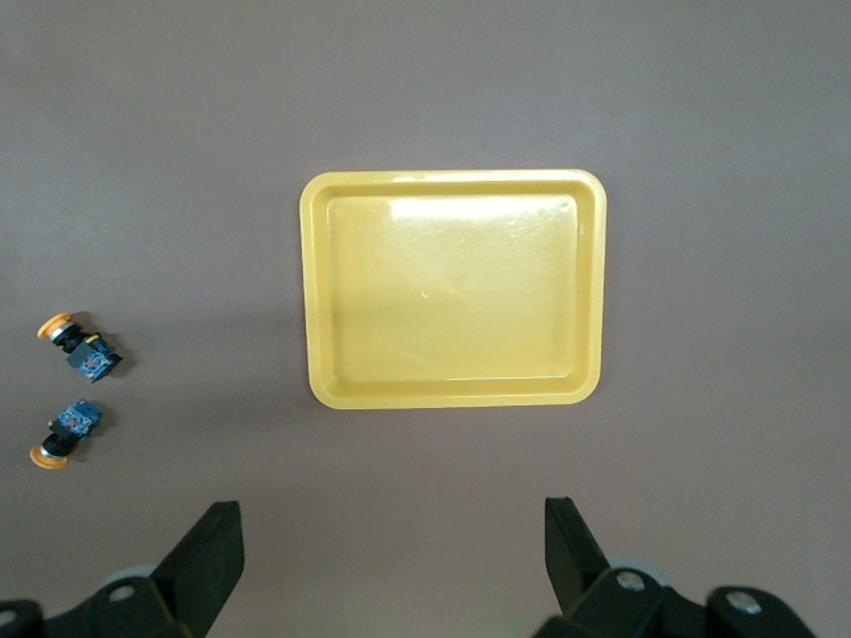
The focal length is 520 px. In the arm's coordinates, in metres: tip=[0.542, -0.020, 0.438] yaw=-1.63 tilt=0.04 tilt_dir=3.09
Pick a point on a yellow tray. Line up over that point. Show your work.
Yellow tray: at (317, 293)
Going straight down, the gripper lands at: (415, 315)
Gap right in the picture ≈ -0.108 m
Gap up in the picture ≈ 0.031 m
Picture right, in the arm's axes = (cos(yaw), sin(yaw)) = (cos(-1.63), sin(-1.63)) = (-0.059, -0.998)
Picture up, in the arm's axes = (-sin(yaw), cos(yaw)) = (0.998, -0.059)
Move = gap right * picture right + gap up * picture up = -0.108 * (-0.059, -0.998) + 0.031 * (0.998, -0.059) = (0.037, 0.106) m
Goal = tip + move = (0.542, -0.020) + (0.037, 0.106) = (0.579, 0.086) m
Distance to move = sqrt(0.037^2 + 0.106^2) = 0.112 m
Lined up already (within 0.02 m)? 0.112 >= 0.02, so no
